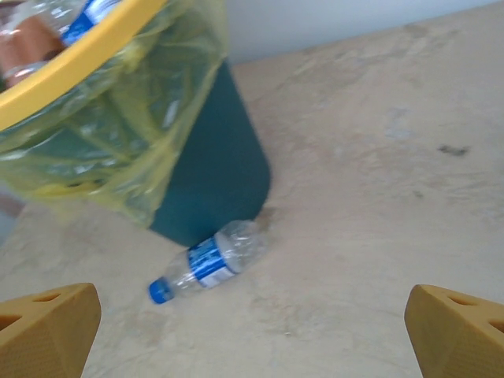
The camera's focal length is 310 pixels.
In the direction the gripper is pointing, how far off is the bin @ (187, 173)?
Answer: 20.2cm or so.
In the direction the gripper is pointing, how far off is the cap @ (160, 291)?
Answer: 21.3cm or so.
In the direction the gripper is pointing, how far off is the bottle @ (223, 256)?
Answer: 21.1cm or so.
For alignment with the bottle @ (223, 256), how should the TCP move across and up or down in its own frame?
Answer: Shift 3.4cm to the left and 15.7cm down.
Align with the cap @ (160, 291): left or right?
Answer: Easy: left.
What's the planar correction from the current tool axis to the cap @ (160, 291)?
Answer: Shift 11.5cm to the left and 21.5cm down.
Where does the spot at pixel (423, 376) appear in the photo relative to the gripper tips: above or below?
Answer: In the photo, the spot at pixel (423, 376) is below the gripper tips.
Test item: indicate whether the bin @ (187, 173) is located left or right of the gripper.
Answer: Left, judging by the image.
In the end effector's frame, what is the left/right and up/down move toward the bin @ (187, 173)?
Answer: The gripper should go 6.3cm to the left and 5.0cm down.
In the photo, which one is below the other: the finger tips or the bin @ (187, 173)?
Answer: The finger tips appear below the bin @ (187, 173) in the photo.
